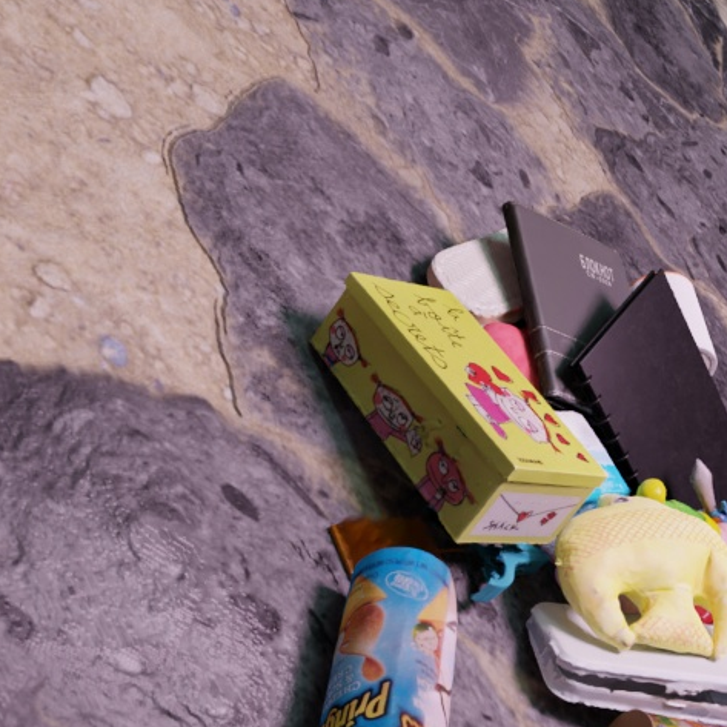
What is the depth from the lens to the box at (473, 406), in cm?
105.4
